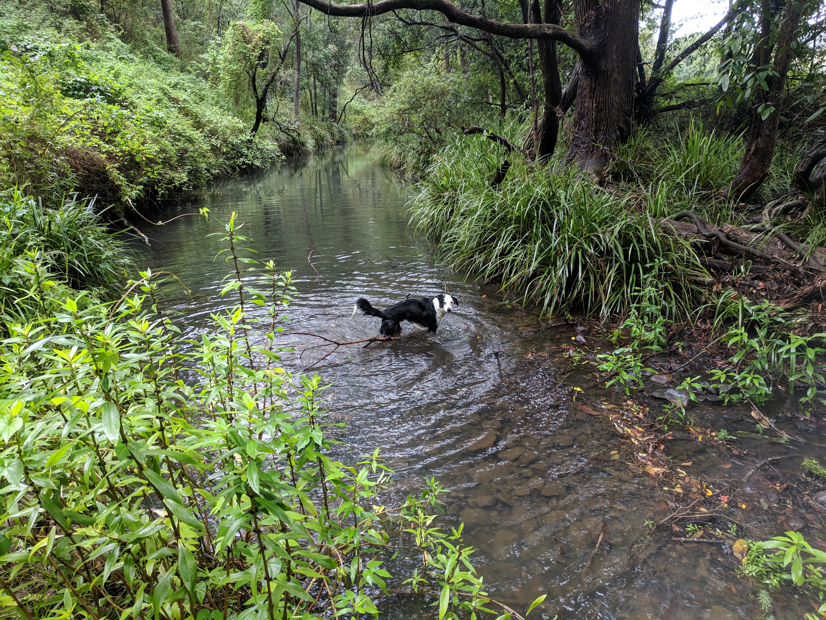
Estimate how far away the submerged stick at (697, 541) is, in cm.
293.8
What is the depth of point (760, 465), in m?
3.501
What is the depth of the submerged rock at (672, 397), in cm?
434.5
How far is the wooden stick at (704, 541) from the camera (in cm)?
293.8
